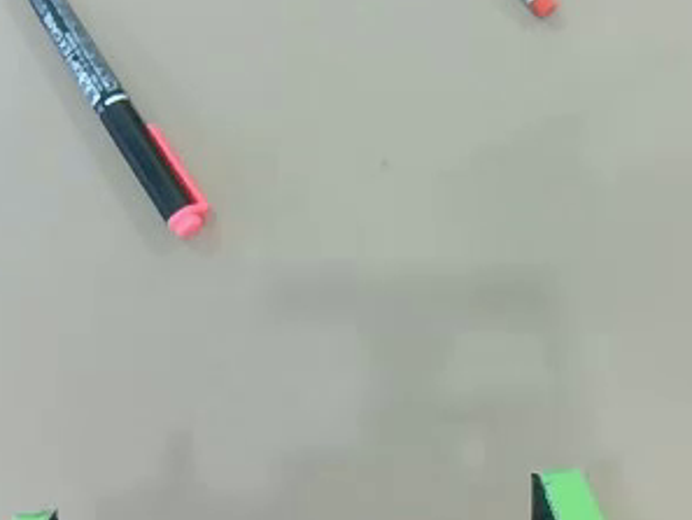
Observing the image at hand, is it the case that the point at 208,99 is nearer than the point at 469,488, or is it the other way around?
the point at 469,488

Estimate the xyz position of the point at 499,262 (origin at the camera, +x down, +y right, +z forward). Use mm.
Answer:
(1, 46, 248)

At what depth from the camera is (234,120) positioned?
26.0 cm

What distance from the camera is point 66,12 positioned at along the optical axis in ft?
0.86

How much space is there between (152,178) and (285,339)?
0.06m

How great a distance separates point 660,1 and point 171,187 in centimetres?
16.7

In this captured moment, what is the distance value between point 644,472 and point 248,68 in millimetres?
174

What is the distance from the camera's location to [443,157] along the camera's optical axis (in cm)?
25.3

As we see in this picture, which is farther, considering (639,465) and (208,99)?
(208,99)

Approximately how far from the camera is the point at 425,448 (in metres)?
0.24

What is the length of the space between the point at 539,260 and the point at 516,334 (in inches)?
0.91

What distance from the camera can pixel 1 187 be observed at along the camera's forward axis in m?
0.26

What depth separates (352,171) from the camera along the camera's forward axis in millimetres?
255

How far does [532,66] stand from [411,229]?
0.06 m

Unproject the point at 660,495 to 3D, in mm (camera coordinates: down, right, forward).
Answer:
(70, 95, 235)

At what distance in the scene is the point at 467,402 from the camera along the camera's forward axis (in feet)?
0.80

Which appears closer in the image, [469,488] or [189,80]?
[469,488]

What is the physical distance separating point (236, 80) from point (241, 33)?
0.052ft

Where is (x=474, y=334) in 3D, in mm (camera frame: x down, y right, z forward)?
(22, 38, 246)

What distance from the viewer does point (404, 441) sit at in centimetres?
24.4

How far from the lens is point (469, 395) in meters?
0.24
